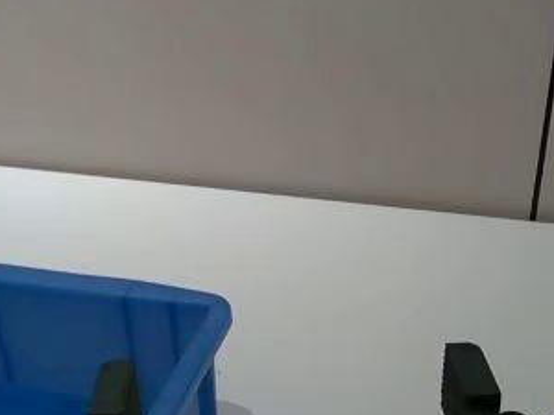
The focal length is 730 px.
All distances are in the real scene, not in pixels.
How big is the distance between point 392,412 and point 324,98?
250 mm

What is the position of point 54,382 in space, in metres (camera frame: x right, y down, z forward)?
(-0.113, 0.089, 0.371)

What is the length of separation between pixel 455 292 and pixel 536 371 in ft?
0.246

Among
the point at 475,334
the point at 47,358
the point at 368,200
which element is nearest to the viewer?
the point at 47,358

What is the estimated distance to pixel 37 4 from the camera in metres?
0.548

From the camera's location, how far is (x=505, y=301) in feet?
1.442

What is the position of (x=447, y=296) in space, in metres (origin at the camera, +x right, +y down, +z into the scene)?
(0.104, 0.054, 0.447)

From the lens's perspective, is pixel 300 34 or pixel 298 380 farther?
pixel 300 34

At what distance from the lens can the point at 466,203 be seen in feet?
1.782

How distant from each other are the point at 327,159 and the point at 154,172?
145 mm

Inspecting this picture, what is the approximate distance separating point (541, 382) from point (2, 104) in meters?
0.462

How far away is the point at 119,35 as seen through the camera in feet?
1.794

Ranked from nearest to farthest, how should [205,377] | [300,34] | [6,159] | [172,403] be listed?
[172,403] → [205,377] → [300,34] → [6,159]

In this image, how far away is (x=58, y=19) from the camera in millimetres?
551

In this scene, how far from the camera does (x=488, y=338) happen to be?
41.3cm

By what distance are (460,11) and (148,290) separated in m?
0.287

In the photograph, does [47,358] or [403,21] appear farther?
[403,21]

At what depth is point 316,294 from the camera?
0.454m

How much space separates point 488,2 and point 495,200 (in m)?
0.145

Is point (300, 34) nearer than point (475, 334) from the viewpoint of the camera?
No

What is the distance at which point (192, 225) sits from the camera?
52.3cm

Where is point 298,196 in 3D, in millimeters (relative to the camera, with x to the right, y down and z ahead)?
(17, -9, 576)

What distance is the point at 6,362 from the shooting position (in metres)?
0.373
